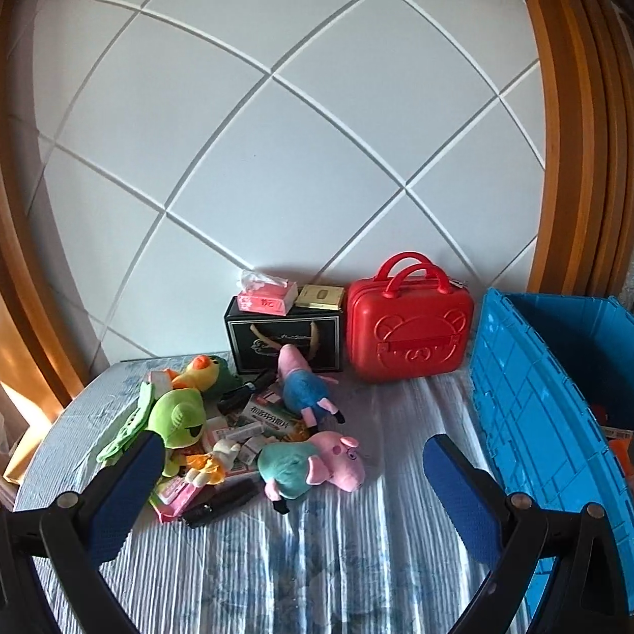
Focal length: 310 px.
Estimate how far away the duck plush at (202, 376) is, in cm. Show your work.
True size ≈ 8.8 cm
Endpoints: (194, 358), (209, 391)
Apparent size = √((209 − 194)² + (391 − 358)²) = 36 px
Depth = focal length × true size ÷ apparent size = 310 × 8.8 ÷ 36 = 75.8 cm
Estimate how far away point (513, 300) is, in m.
0.490
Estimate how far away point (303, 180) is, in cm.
66.1
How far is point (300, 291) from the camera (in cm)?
77.5
